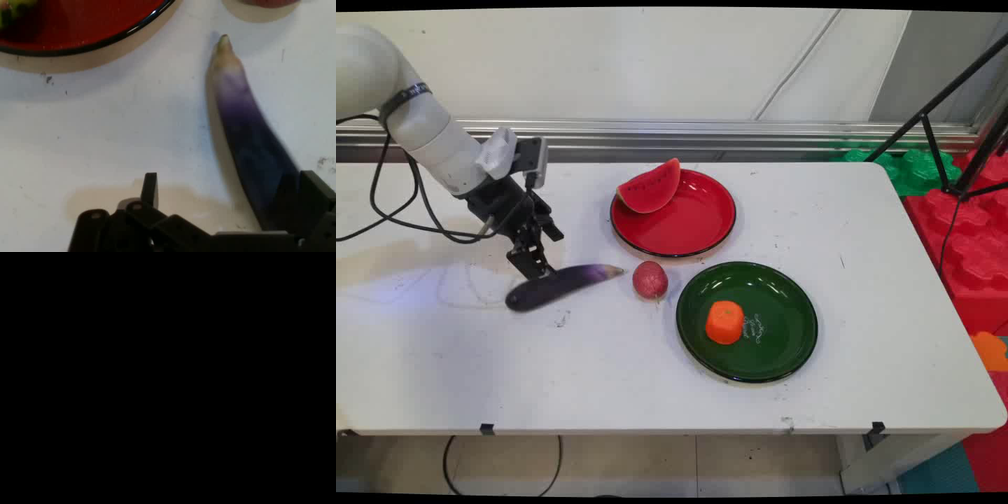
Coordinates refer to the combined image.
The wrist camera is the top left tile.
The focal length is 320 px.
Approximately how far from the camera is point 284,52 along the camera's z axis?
0.837 feet

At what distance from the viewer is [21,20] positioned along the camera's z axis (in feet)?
0.80

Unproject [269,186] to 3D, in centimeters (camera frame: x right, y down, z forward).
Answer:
(7.0, 4.3, 22.3)

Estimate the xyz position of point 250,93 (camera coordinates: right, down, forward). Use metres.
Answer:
(0.063, -0.025, 0.242)

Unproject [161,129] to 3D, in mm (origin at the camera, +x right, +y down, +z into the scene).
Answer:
(-5, 3, 250)

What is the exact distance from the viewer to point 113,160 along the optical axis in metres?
0.25

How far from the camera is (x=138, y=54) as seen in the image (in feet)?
0.85

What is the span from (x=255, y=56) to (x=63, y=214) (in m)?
0.19

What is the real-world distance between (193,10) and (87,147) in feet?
0.46

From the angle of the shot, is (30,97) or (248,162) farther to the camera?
(30,97)

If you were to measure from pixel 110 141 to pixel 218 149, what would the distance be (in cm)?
8.5

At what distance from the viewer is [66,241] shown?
0.794ft

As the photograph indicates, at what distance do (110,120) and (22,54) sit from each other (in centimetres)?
7.9

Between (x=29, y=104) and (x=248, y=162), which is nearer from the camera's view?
(x=248, y=162)

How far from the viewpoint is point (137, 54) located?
0.26 metres

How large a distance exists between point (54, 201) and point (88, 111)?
0.07 metres

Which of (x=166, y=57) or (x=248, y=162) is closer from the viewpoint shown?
(x=248, y=162)

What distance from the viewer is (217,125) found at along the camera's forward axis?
0.25m

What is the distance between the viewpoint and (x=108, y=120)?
0.826ft

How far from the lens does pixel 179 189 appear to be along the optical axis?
0.24 metres

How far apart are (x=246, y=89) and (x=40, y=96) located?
16.1cm
